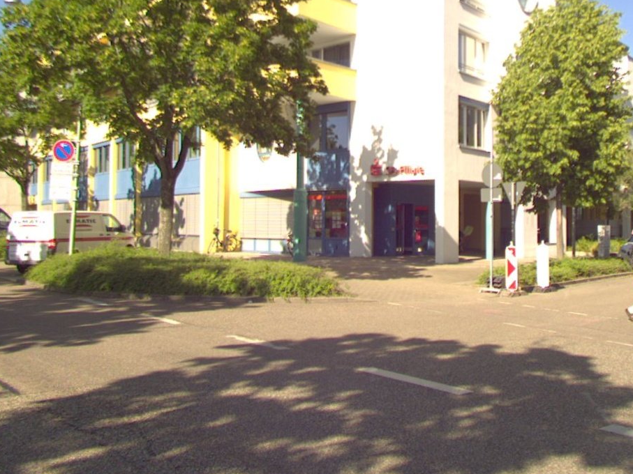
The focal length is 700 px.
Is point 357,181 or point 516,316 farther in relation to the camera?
point 357,181

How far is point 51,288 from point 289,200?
14.9 m

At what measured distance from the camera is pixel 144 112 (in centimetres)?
2071

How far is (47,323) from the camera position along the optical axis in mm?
11611

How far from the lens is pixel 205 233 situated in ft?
105

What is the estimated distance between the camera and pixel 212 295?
14995 mm

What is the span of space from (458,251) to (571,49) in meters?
8.59

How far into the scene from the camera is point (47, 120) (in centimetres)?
2858

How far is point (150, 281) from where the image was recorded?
15466 millimetres

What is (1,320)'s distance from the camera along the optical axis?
11.8 m

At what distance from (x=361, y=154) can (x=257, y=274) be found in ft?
44.9

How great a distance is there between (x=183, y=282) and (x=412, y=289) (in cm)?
608

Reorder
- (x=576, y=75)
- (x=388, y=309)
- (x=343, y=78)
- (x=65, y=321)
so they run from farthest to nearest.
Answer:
(x=343, y=78) > (x=576, y=75) > (x=388, y=309) > (x=65, y=321)

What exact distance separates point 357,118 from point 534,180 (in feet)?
28.5

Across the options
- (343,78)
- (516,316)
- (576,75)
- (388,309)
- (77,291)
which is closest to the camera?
(516,316)

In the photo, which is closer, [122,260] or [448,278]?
[122,260]

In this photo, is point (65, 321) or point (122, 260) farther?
point (122, 260)

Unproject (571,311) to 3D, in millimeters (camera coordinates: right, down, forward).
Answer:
(5045, 1439, 13550)

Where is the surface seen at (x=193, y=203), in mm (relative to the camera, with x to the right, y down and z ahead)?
(-5715, -1530, 33008)

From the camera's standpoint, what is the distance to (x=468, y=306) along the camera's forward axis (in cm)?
1454

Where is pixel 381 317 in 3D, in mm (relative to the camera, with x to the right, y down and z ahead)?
(1176, 1393, 12489)

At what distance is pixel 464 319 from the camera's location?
482 inches

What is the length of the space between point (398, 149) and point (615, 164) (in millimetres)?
8699
